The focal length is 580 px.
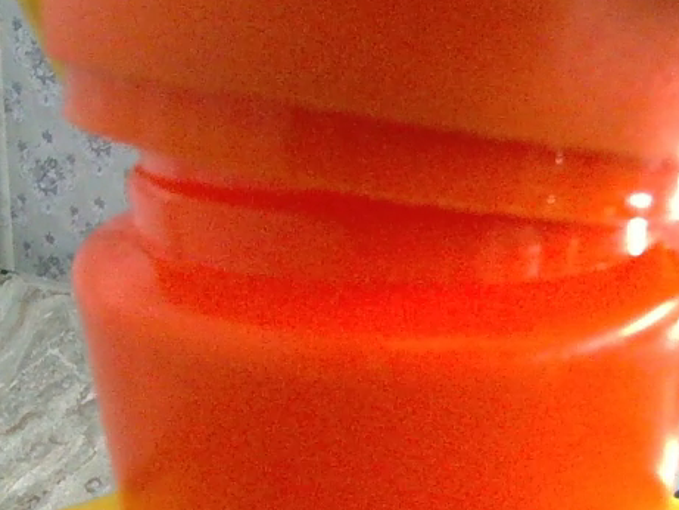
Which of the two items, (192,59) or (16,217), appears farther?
(16,217)

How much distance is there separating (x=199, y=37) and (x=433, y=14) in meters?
0.018

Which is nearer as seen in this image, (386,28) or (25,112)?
(386,28)

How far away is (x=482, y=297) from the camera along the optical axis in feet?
0.157

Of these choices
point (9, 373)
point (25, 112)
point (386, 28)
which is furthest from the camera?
point (25, 112)

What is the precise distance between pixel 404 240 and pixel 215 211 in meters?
0.016

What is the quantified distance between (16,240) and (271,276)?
77.8 cm

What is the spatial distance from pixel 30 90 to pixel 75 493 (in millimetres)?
417

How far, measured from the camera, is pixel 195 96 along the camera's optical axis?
0.157 feet

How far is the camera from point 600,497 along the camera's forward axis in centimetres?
4.9

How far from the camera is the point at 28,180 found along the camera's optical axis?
26.96 inches

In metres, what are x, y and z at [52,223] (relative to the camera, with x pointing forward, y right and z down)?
(0.709, -0.340, -0.037)

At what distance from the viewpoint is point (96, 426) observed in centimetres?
51.6

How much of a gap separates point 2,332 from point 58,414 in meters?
0.128

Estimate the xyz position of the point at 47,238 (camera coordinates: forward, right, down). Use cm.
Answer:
(71.9, -35.1, -2.0)

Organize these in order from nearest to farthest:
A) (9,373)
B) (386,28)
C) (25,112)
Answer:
(386,28) < (9,373) < (25,112)

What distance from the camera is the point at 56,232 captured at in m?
0.713

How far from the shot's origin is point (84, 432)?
1.668 feet

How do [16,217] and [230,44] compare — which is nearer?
[230,44]

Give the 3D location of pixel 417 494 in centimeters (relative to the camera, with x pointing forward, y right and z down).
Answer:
(4.6, 0.6, 2.0)

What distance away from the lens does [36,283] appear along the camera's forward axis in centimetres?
66.2

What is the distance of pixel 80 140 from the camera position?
2.152 ft
